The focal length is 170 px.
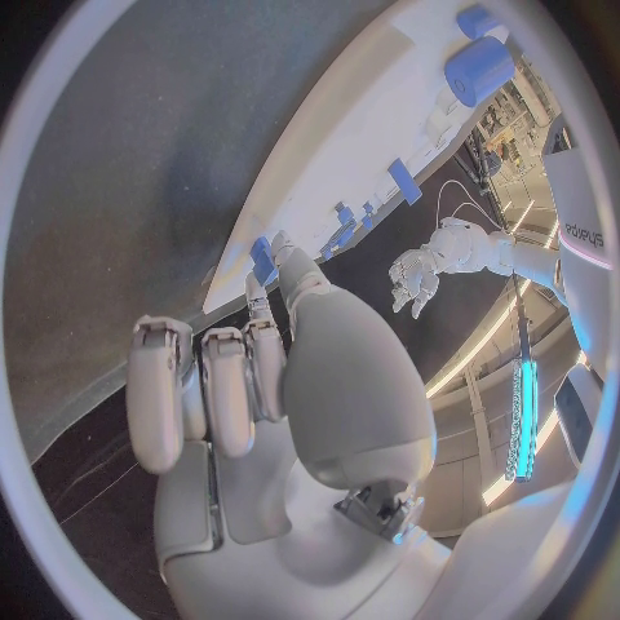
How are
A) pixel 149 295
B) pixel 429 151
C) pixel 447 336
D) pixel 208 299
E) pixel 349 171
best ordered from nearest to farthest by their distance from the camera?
1. pixel 149 295
2. pixel 349 171
3. pixel 208 299
4. pixel 429 151
5. pixel 447 336

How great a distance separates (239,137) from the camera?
0.173 feet

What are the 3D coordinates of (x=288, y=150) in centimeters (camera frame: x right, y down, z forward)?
(-0.7, -5.9, 6.8)

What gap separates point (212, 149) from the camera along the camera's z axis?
0.049 metres

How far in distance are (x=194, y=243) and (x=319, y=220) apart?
11.3 centimetres

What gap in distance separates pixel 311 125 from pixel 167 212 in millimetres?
68

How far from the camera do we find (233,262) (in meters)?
0.133

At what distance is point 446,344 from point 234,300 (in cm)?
145.6

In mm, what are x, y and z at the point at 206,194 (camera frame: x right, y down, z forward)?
(-44, -42, 65)

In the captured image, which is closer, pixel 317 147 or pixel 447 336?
pixel 317 147

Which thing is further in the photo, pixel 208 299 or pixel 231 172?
pixel 208 299

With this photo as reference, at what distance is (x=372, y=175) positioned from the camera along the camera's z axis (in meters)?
0.132

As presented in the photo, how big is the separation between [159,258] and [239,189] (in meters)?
0.051

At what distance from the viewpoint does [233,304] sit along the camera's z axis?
0.766 feet

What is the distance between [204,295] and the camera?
0.148 metres

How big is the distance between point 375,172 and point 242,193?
0.389 feet

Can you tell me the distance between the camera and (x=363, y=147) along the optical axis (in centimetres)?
8.5

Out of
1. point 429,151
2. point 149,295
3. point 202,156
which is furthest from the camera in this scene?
point 429,151

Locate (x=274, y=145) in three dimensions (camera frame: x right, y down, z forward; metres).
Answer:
(-0.014, -0.062, 0.068)

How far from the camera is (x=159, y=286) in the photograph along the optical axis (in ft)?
0.281

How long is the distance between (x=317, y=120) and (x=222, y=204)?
0.056 metres

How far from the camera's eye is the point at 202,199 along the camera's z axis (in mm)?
65

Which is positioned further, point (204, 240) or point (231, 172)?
point (204, 240)
